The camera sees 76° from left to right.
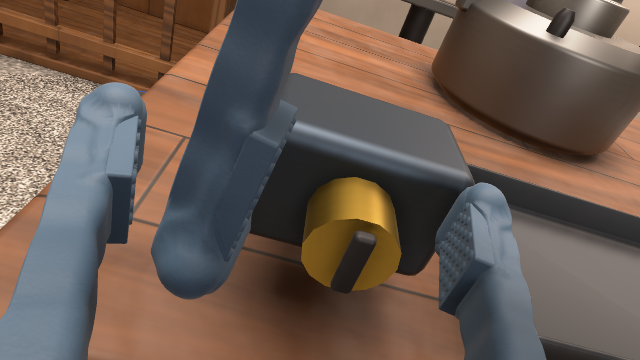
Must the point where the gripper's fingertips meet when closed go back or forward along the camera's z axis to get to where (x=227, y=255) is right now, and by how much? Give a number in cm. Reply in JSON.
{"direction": "back", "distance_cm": 5.4}

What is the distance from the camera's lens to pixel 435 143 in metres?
0.175

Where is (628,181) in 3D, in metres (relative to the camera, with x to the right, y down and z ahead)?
(0.377, 0.002, 0.501)

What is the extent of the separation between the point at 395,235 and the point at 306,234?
0.103ft

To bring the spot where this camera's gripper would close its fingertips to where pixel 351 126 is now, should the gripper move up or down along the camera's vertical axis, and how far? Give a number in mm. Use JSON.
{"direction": "up", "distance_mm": 19}

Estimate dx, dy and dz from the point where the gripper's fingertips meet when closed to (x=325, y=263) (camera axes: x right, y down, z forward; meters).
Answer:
(0.006, 0.033, 0.014)

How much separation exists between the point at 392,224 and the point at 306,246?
1.24 inches

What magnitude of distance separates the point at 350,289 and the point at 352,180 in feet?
0.132

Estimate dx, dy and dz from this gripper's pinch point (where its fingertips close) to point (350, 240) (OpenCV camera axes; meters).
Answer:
(0.015, 0.024, 0.007)

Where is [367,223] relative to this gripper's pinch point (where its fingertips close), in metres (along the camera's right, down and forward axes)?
(0.020, 0.017, 0.002)

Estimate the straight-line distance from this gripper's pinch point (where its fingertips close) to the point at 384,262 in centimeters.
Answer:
4.4

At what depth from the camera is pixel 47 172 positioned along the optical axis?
128.9cm

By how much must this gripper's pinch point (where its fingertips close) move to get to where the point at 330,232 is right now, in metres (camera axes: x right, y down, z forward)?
(0.008, 0.021, 0.006)

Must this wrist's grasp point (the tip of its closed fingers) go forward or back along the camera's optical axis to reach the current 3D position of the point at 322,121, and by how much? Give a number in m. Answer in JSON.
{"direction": "forward", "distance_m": 0.023}

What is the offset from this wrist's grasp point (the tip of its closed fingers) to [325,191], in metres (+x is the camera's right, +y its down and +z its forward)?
(0.007, 0.007, 0.020)

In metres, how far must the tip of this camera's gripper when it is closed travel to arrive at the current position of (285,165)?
0.023

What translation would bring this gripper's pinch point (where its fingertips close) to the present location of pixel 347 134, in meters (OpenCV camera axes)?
(0.015, -0.015, 0.021)

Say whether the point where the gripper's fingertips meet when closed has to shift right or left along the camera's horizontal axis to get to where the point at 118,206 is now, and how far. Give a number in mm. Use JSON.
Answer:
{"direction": "left", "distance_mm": 42}

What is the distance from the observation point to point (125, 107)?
0.109 metres

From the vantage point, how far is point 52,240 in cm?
7.3
